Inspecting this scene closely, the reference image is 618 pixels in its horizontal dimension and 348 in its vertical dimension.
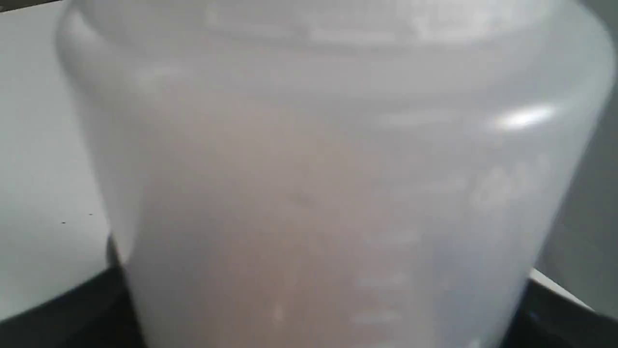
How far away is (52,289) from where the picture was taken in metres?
0.363

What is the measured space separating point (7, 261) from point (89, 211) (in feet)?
0.252

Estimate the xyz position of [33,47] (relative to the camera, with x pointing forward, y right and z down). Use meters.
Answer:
(0.626, -0.396, -0.144)

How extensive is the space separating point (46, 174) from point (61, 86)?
0.532ft

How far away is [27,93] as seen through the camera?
55.0 centimetres

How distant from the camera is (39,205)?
0.424 m

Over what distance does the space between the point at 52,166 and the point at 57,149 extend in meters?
0.027

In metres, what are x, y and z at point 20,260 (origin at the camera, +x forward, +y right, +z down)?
(0.378, -0.251, 0.095)

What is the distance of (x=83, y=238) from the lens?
1.325 ft

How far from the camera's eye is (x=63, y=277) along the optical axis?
0.372 meters

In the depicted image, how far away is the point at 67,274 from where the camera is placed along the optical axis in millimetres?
375

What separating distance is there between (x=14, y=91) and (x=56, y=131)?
4.06 inches

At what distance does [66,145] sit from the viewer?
0.491 meters

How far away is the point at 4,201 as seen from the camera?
0.422m

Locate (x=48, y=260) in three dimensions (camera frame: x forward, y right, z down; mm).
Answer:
(383, -229, 96)

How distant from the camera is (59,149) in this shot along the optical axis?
0.484 meters
